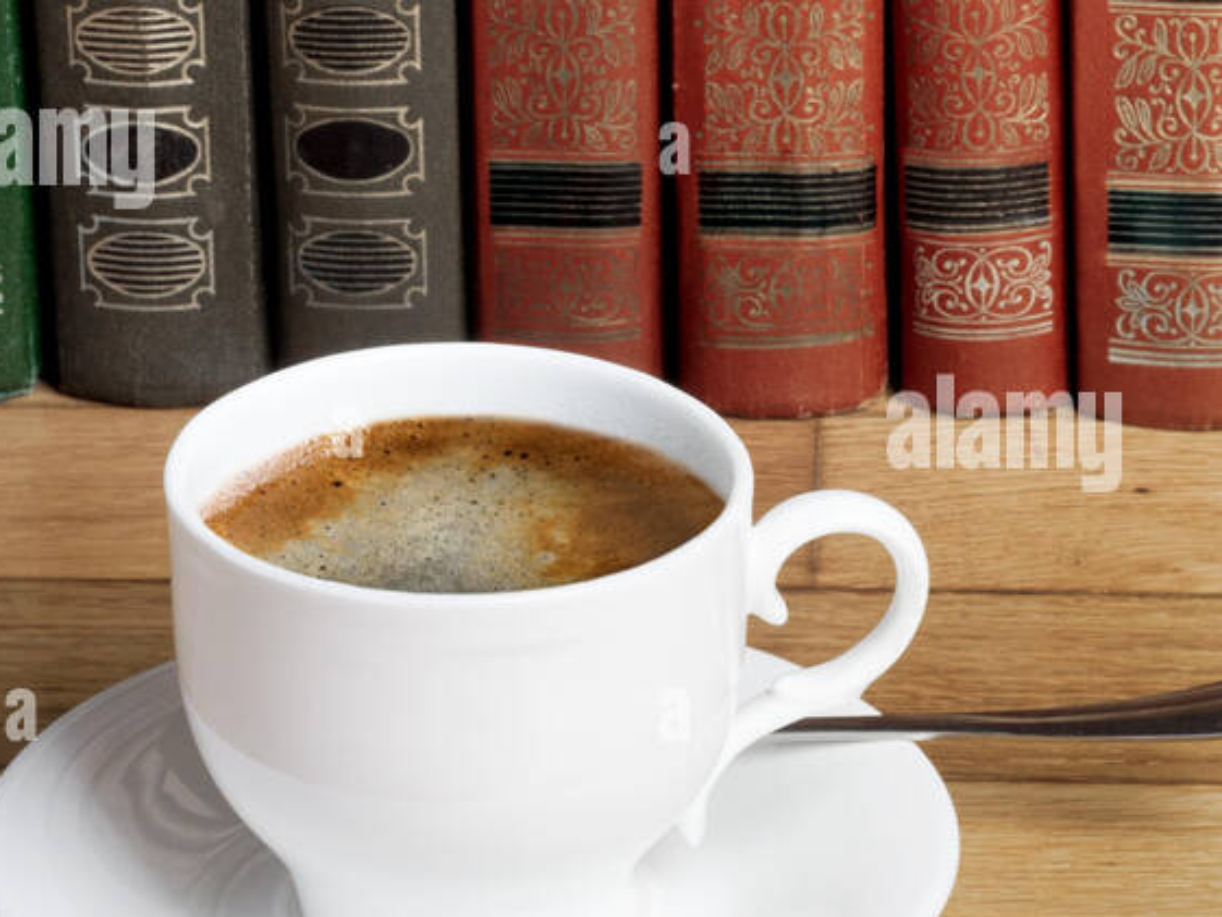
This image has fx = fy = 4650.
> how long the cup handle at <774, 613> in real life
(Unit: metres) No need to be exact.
Maybe 0.06 m.
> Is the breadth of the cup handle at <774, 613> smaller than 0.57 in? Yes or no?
no
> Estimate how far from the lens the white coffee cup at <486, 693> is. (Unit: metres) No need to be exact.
Its depth is about 0.66 m.
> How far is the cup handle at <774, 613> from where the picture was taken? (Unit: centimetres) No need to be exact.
72 cm, roughly.
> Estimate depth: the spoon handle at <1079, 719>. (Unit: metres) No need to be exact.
About 0.76 m from the camera.
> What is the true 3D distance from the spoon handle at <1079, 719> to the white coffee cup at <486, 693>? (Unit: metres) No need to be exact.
It comes to 0.13 m.
